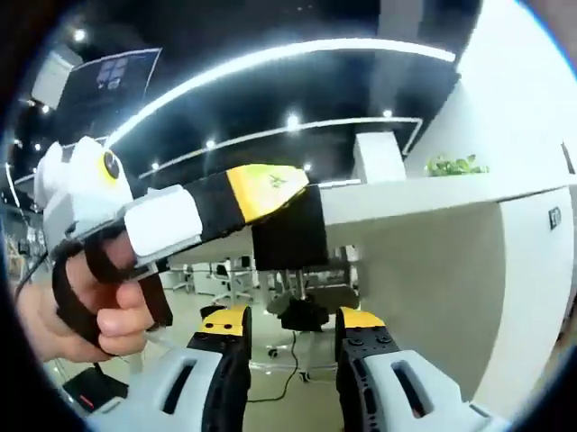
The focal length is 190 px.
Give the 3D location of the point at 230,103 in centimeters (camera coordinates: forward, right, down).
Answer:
(251.1, -106.7, -181.2)

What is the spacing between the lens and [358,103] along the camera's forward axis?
2.770 meters

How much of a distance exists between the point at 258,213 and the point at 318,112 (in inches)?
135.92

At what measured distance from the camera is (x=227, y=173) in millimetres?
83

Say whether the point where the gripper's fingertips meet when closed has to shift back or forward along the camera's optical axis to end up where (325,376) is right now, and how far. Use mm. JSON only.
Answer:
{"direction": "forward", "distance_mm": 600}

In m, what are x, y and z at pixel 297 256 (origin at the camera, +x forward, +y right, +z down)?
(0.120, 0.000, 0.026)

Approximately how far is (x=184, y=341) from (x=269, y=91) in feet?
10.727

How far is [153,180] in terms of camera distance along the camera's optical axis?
390.1 cm

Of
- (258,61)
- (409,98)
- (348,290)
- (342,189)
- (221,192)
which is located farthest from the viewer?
(409,98)

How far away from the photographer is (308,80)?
2300mm

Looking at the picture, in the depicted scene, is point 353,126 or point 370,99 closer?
point 370,99

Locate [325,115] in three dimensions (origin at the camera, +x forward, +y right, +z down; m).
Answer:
(3.082, 0.514, -1.831)

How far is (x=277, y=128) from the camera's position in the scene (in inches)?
129.08

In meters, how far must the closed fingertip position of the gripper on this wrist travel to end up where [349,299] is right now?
0.960

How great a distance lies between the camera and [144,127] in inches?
91.92

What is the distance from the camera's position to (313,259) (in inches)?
4.65

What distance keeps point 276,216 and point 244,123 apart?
11.459 feet

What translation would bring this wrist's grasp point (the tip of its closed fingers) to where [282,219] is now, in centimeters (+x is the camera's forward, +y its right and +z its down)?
(-0.3, -2.1, -5.4)

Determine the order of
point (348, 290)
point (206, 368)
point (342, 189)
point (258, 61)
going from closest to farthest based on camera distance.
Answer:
point (206, 368)
point (342, 189)
point (348, 290)
point (258, 61)

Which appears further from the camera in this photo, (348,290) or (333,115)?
(333,115)

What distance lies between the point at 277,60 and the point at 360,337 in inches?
110.90

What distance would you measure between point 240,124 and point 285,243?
351.0 cm

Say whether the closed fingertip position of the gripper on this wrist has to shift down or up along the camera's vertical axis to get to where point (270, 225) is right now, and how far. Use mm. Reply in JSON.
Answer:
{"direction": "up", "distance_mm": 50}

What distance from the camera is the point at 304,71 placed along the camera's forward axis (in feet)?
6.972

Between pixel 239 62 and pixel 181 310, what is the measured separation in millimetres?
3041

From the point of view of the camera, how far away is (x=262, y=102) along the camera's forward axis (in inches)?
103.53

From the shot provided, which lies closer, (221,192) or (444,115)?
(221,192)
